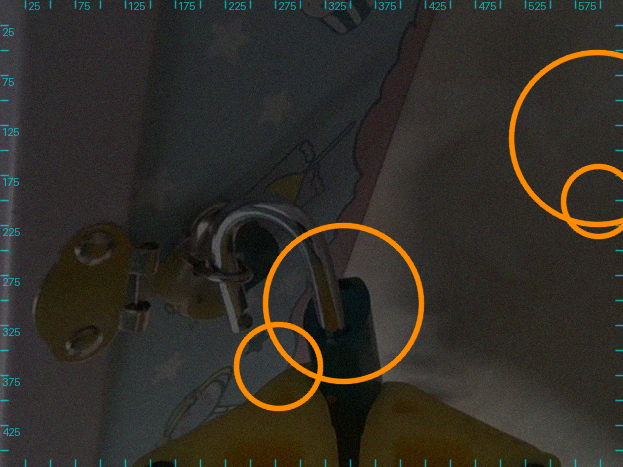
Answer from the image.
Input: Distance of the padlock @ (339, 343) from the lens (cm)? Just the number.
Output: 8.1
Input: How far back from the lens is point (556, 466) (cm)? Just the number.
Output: 6.2
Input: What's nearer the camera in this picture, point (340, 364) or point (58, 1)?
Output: point (58, 1)
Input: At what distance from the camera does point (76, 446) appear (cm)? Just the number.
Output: 9.2
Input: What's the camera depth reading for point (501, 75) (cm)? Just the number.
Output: 9.2
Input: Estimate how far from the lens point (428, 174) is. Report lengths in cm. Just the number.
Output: 10.6
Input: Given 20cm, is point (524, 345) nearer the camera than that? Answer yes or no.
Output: Yes
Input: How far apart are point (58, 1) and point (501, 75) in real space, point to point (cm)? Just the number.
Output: 7.2
